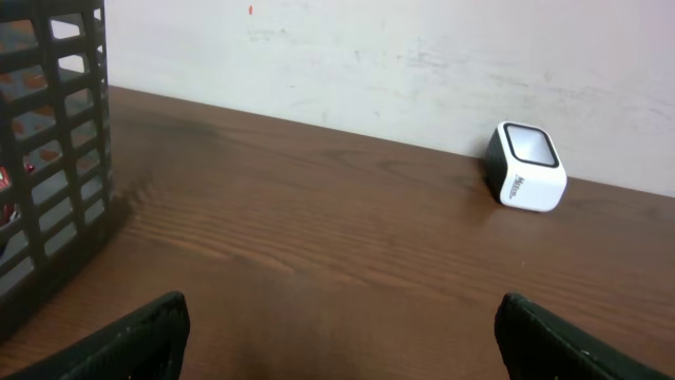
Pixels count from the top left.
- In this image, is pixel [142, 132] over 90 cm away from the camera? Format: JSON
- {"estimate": false}
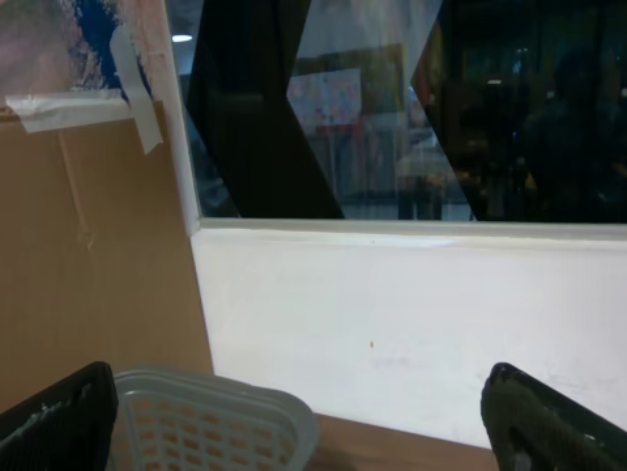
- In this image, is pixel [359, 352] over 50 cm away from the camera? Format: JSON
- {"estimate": true}
